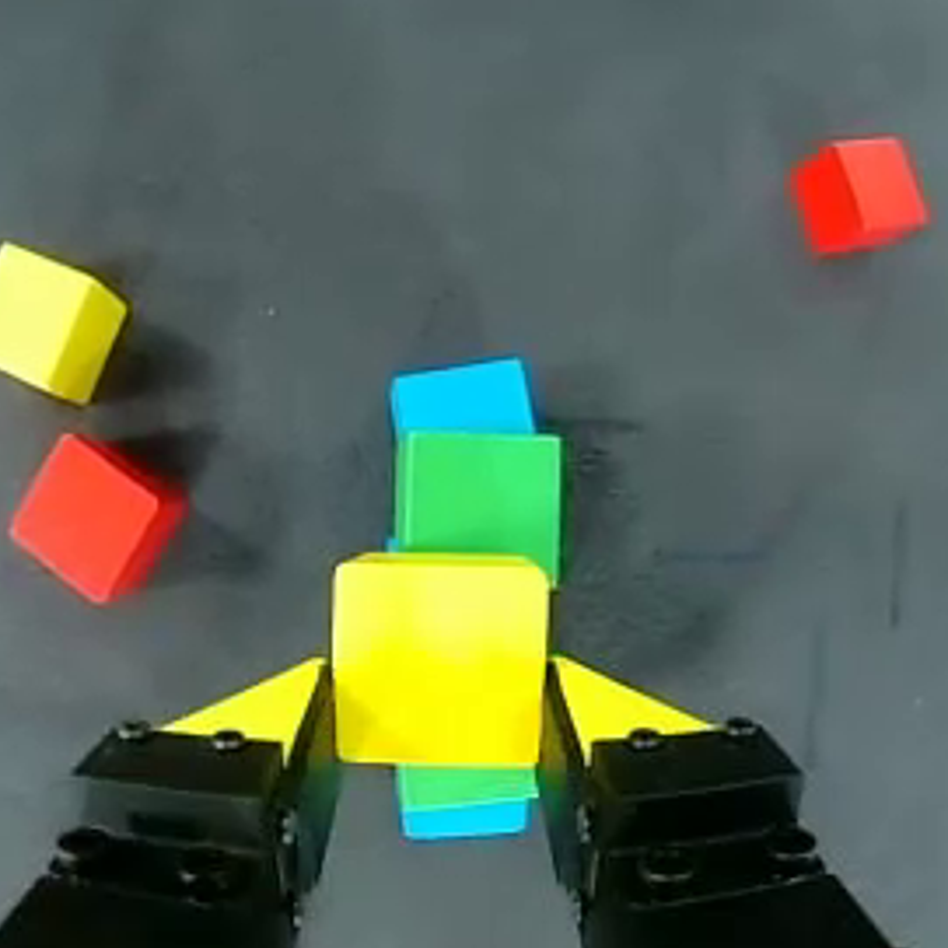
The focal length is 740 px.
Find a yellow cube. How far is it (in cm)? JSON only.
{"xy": [40, 323], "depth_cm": 15.9}
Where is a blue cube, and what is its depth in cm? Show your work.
Pixel: (484, 393)
Edge pixels: (389, 398), (529, 395)
Size in pixels = sqrt((529 - 389)^2 + (398 - 395)^2) = 140 px
Actual size ≈ 3.2 cm
Distance from the camera = focal length * actual size / size in pixels = 740 * 3.2 / 140 = 16.9 cm
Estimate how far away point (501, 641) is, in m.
0.098
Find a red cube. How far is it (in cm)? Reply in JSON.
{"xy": [96, 515], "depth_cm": 15.5}
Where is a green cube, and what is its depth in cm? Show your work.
Pixel: (477, 494)
Edge pixels: (395, 502), (556, 509)
Size in pixels = sqrt((556 - 395)^2 + (509 - 502)^2) = 161 px
Actual size ≈ 3.1 cm
Distance from the camera = focal length * actual size / size in pixels = 740 * 3.1 / 161 = 14.2 cm
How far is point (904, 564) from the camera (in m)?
0.214
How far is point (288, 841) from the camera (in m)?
0.072
